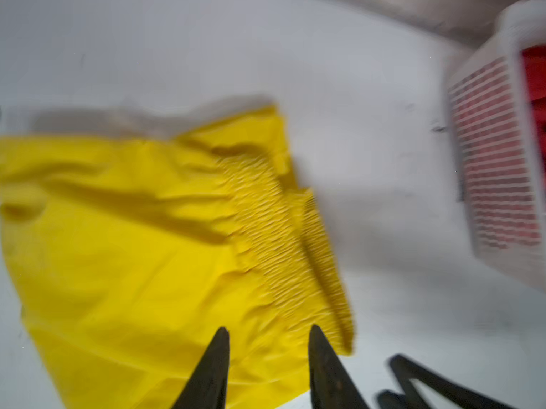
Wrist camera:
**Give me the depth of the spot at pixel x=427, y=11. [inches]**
15.4 in

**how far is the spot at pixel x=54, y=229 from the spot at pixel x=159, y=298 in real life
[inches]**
3.8 in

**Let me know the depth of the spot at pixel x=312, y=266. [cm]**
24.0 cm

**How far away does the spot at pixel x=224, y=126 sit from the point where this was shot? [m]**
0.250 m

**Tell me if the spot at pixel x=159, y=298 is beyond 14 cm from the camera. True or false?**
true

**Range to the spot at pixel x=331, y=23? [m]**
0.330 m

